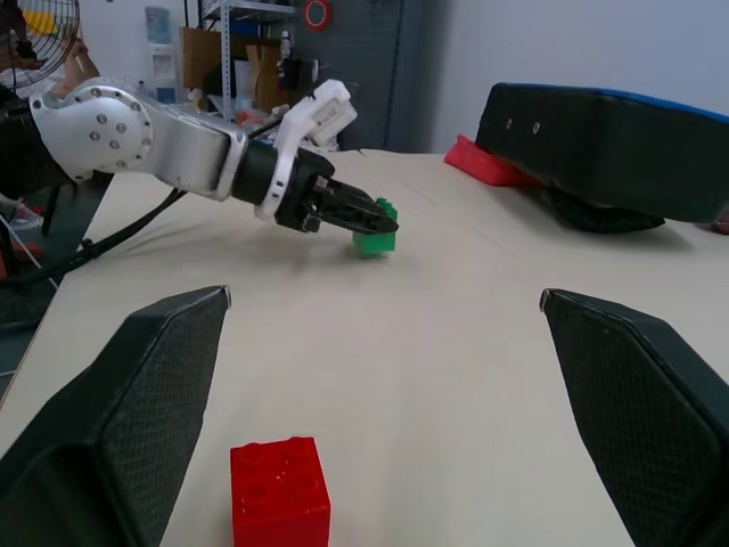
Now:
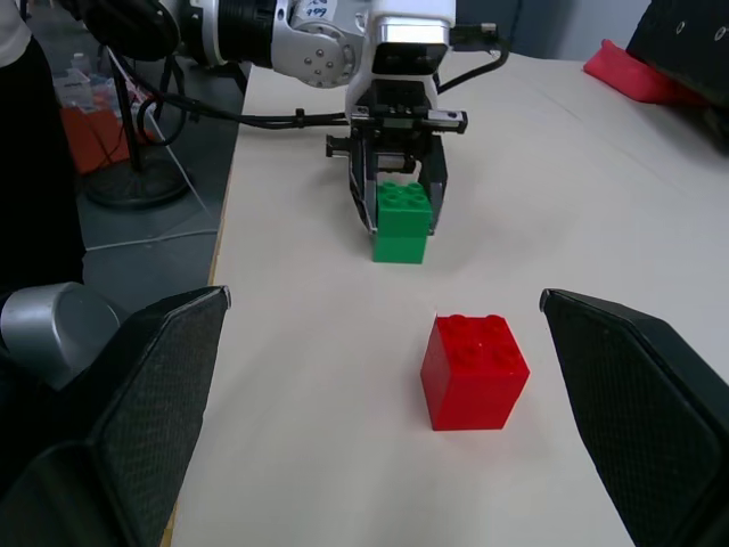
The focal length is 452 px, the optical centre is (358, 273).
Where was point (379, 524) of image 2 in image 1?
out of view
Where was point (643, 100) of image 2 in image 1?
[495, 184]
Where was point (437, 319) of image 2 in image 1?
[231, 452]
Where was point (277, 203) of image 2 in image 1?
[103, 325]
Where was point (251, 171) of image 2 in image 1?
[79, 291]
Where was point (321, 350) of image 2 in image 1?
hidden
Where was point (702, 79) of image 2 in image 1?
[532, 164]
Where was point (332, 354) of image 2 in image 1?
hidden
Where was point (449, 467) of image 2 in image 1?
out of view
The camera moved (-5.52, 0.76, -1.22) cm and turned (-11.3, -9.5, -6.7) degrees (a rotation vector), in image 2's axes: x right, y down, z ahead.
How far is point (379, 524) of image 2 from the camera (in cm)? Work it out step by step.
Match in image 1: out of view, so can't triangulate
Estimated depth: about 16.2 cm
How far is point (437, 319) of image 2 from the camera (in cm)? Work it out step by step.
Match in image 1: (231, 452)
Lens distortion: small
With the camera's turn undone = (231, 452) rotated by (11.3, 9.5, 6.7) degrees = (300, 341)
Parallax in x = 300 - 437 = -137 px
Pixels from centre = 300 - 358 = -58 px
Depth = (focal length * move right - pixels from centre * move ahead) / parallax = (452 * (-5.52) - (-58) * (-1.22)) / (-137) = (-2495.04 - 70.76) / (-137) = -2565.8 / (-137) = 18.7 cm
